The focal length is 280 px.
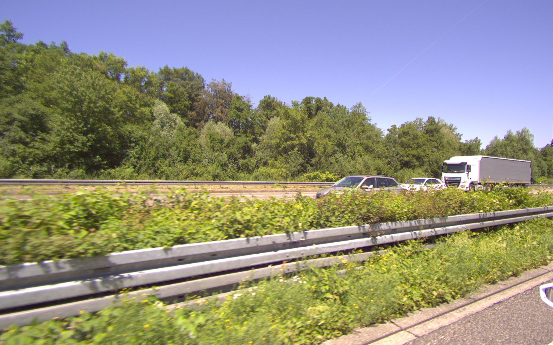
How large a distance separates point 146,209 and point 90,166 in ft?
69.3

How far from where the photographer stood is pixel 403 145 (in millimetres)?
47843

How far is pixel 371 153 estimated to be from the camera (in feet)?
132

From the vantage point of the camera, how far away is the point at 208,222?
10.4ft

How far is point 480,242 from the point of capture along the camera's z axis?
16.3ft

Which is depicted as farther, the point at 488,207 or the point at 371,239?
the point at 488,207

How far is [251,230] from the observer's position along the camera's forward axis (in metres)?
3.24

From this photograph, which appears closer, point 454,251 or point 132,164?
point 454,251

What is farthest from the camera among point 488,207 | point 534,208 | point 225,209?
point 534,208

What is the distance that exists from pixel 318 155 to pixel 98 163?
2080 centimetres

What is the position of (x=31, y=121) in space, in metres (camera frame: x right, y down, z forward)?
(-17.60, -3.64, 20.21)

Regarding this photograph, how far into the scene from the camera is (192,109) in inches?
2492

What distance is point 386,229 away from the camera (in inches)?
175

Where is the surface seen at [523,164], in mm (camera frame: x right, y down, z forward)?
(32125, -1321, 37145)

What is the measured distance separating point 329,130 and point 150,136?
20.2m

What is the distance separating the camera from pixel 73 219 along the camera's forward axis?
292 centimetres

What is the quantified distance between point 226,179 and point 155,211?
19.3 meters

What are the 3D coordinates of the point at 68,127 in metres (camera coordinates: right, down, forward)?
(-14.23, -3.09, 19.19)

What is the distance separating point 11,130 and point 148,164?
28.7 ft

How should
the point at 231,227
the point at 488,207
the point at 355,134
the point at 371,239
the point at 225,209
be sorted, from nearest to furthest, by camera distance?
the point at 231,227 < the point at 225,209 < the point at 371,239 < the point at 488,207 < the point at 355,134

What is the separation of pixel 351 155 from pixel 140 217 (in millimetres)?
32390

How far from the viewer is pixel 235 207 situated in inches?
134

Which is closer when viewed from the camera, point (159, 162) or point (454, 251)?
point (454, 251)
